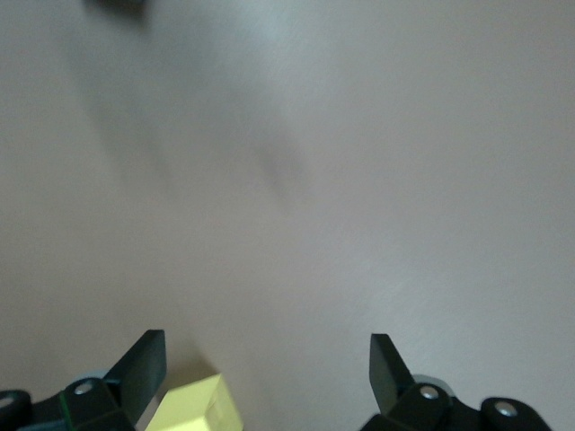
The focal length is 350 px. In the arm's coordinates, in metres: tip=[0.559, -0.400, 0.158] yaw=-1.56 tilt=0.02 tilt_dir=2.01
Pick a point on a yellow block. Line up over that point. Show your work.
Yellow block: at (200, 406)
Going straight down, the gripper lands at: (283, 268)
Gap right in the image ≈ -0.072 m
Gap up in the image ≈ -0.109 m
Image right, in the arm's axes = (cos(yaw), sin(yaw)) = (cos(-1.56), sin(-1.56)) = (0.011, -1.000)
Image up, in the arm's axes = (-sin(yaw), cos(yaw)) = (1.000, 0.011)
Move = gap right × image right + gap up × image up = -0.072 × (0.011, -1.000) + (-0.109) × (1.000, 0.011) = (-0.110, 0.071) m
Target = tip + move = (0.559, -0.400) + (-0.110, 0.071) = (0.449, -0.329) m
Length of the move = √((-0.110)² + 0.071²) = 0.131 m
Lined up before the move (within 0.02 m)? 0.131 ≥ 0.02, so no
